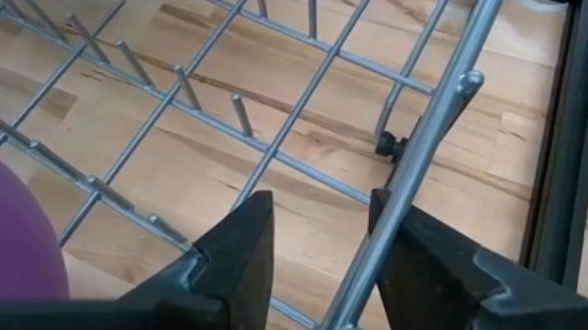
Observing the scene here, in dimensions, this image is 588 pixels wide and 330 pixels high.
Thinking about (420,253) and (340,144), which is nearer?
(420,253)

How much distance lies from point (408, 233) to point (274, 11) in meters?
0.249

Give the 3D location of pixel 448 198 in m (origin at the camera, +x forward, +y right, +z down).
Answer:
(0.252, 0.088, 0.019)

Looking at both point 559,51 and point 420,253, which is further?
point 559,51

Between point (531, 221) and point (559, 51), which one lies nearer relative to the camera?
point (531, 221)

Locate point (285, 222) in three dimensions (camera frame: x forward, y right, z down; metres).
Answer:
(0.249, -0.005, 0.032)

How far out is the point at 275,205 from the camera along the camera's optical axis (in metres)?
0.253

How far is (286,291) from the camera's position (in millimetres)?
237

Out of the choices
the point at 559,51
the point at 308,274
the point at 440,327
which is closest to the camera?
the point at 440,327

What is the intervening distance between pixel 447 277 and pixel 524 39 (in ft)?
0.898

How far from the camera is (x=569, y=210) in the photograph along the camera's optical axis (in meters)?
0.233

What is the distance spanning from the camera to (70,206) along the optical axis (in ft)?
0.834

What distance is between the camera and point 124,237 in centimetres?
24.8

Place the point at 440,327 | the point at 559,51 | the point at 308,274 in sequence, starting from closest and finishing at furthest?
the point at 440,327, the point at 308,274, the point at 559,51

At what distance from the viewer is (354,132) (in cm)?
26.6

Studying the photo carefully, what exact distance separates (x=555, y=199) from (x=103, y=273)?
0.247 metres

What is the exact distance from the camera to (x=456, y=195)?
0.252 meters

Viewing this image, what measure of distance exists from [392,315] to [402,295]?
0.44 inches

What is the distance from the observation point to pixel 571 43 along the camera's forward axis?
0.273 m

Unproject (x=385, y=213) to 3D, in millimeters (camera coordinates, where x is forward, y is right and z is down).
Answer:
(91, 19, 10)

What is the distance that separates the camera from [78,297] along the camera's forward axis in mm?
238

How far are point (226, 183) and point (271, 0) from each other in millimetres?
137
